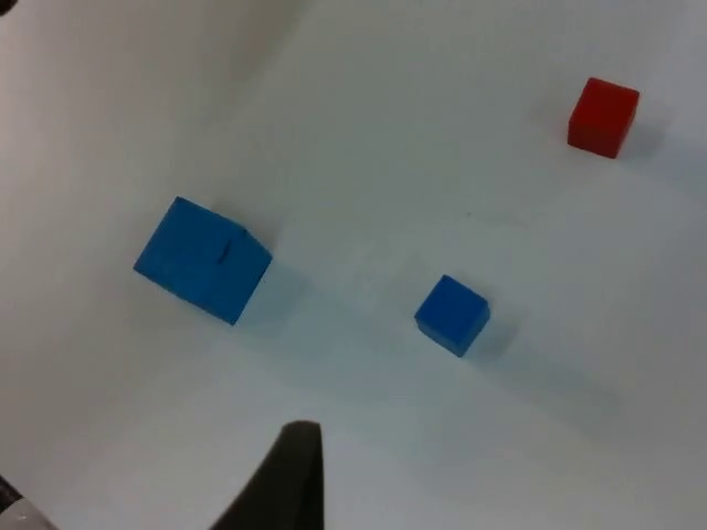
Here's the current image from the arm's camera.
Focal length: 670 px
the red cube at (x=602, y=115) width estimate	0.032 m
